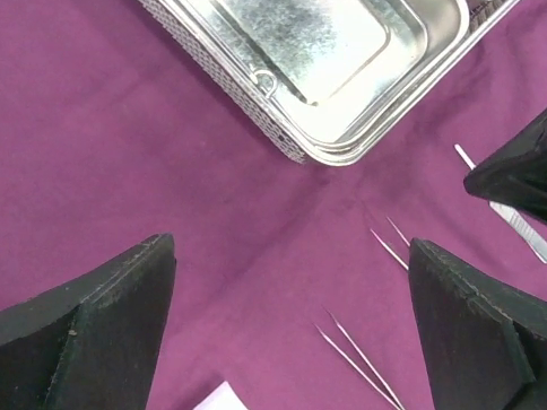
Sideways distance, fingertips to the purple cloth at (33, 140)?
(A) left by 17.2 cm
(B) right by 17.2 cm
A
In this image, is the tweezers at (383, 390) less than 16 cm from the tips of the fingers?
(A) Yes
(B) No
B
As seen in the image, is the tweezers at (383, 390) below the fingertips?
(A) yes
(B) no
A
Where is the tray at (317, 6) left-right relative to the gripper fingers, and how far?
Right by 1.7 cm
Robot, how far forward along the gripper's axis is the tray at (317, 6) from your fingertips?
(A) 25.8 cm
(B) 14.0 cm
A
